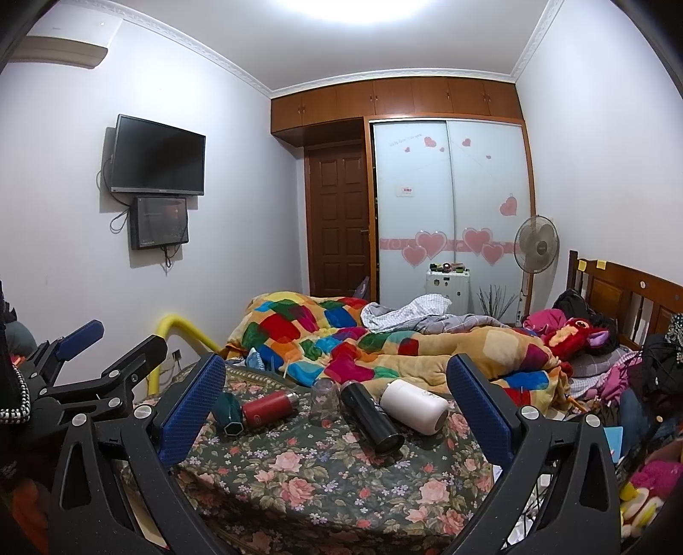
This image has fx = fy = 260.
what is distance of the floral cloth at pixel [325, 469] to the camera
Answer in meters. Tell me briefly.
Along the camera's viewing axis, the floral cloth at pixel [325, 469] is 0.40 meters out.
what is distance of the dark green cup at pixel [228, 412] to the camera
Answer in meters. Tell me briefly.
Along the camera's viewing axis, the dark green cup at pixel [228, 412] is 0.49 meters out.
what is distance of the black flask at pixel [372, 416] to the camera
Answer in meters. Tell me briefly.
Along the camera's viewing axis, the black flask at pixel [372, 416] is 0.46 meters out.
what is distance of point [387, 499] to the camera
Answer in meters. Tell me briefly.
Along the camera's viewing axis, point [387, 499] is 0.32 meters out.
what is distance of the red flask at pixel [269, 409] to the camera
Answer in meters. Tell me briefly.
Along the camera's viewing axis, the red flask at pixel [269, 409] is 0.52 meters out.
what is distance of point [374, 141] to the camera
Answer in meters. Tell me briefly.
Along the camera's viewing axis, point [374, 141] is 2.21 meters out.
